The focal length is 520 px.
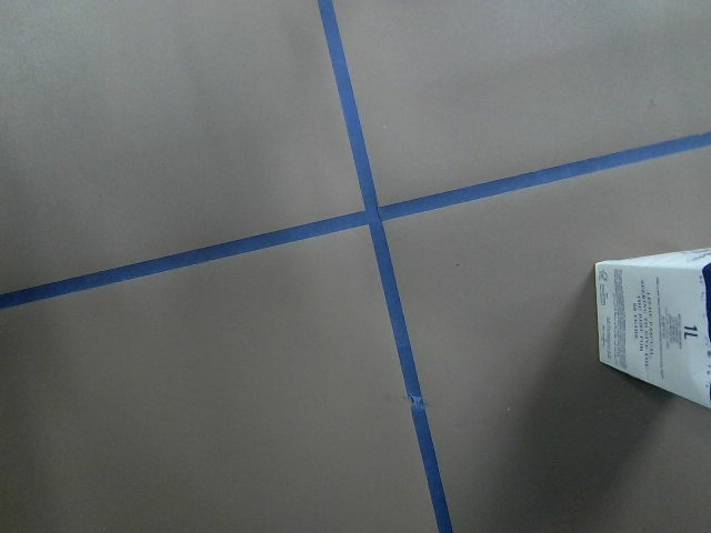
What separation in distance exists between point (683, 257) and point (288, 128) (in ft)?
0.832

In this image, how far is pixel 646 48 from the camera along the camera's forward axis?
35.2 centimetres

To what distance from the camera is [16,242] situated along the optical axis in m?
0.355

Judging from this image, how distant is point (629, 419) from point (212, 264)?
0.311m

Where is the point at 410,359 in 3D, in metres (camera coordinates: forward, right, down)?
(0.361, 0.038, 0.063)

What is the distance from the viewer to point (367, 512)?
1.196 feet

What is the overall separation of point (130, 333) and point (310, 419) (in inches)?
5.44

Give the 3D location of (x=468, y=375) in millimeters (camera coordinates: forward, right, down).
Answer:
(361, 78, 74)

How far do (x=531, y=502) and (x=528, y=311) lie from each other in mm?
136

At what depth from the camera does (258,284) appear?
357 millimetres

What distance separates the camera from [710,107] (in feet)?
1.163

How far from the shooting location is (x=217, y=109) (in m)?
0.352

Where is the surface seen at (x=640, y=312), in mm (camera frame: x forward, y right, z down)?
(308, 169, 26)

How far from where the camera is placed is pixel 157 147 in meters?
0.353

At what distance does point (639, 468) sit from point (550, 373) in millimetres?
94

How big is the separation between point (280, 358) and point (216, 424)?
0.213 feet

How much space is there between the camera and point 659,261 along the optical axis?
0.294 m

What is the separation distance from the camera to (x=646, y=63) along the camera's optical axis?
353mm
